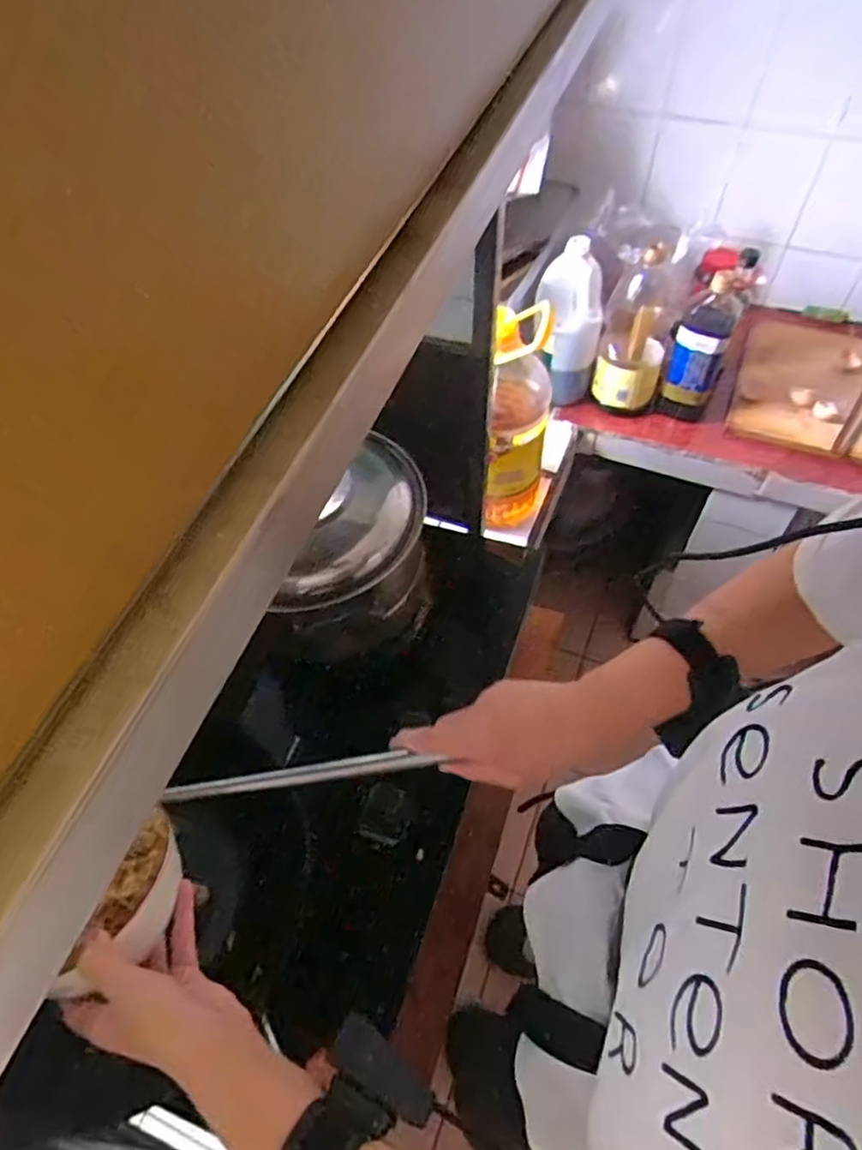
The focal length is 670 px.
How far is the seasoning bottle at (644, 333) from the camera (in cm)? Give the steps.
Endpoints: (665, 230), (612, 412)
Actual size ≈ 30.6 cm
Size in pixels = sqrt((665 - 612)^2 + (412 - 230)^2) = 190 px
Distance = focal length * actual size / size in pixels = 670 * 30.6 / 190 = 107.9 cm
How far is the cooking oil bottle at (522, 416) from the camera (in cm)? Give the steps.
Endpoints: (528, 308), (515, 528)
Actual size ≈ 31.4 cm
Size in pixels = sqrt((528 - 515)^2 + (528 - 308)^2) = 220 px
Distance = focal length * actual size / size in pixels = 670 * 31.4 / 220 = 95.6 cm
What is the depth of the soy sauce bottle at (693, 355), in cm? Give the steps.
Endpoints: (728, 270), (675, 418)
Actual size ≈ 25.1 cm
Size in pixels = sqrt((728 - 675)^2 + (418 - 270)^2) = 157 px
Distance = focal length * actual size / size in pixels = 670 * 25.1 / 157 = 107.1 cm
